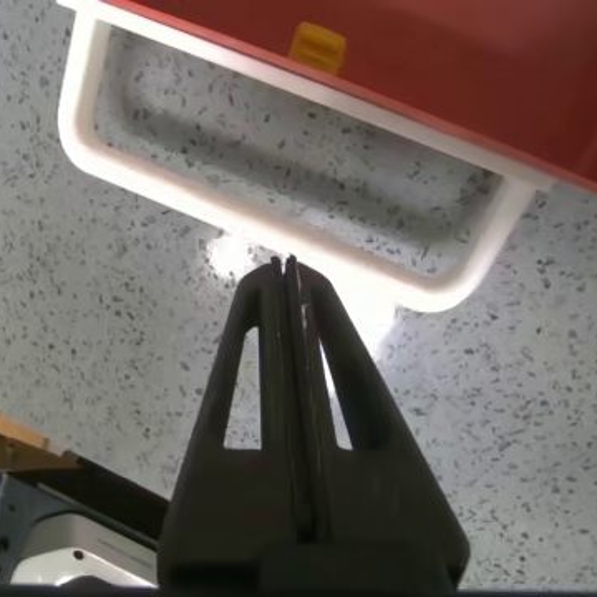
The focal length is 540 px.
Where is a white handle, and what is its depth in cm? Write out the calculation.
Location: (427, 292)
Opposite edges: (65, 77), (498, 250)
Apparent size = sqrt((498 - 65)^2 + (250 - 77)^2) = 466 px
True size: about 14.8 cm
Distance = focal length * true size / apparent size = 540 * 14.8 / 466 = 17.2 cm
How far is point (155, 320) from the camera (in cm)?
24.5
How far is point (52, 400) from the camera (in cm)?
27.5
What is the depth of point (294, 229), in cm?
17.8
